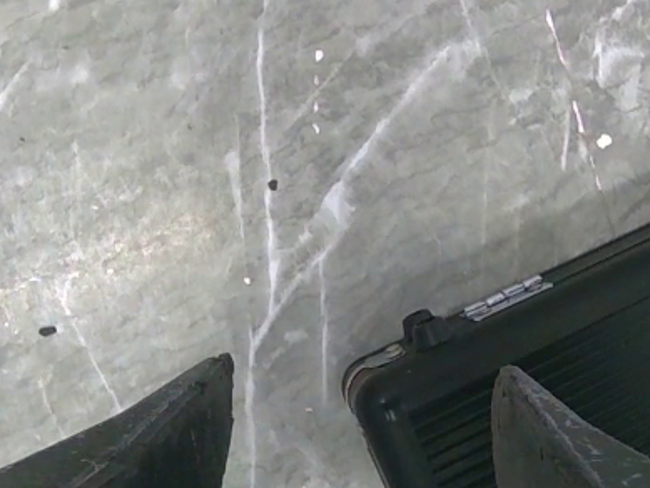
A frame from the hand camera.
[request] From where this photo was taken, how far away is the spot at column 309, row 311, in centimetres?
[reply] About 29.4 centimetres.
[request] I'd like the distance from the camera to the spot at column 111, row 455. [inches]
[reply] About 3.7 inches.
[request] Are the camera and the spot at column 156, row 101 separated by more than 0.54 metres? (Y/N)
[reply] N.
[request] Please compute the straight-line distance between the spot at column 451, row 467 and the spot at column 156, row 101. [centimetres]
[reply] About 17.8 centimetres.
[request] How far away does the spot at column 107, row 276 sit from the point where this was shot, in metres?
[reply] About 0.287 metres.
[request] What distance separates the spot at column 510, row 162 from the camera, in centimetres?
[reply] About 30.4 centimetres.
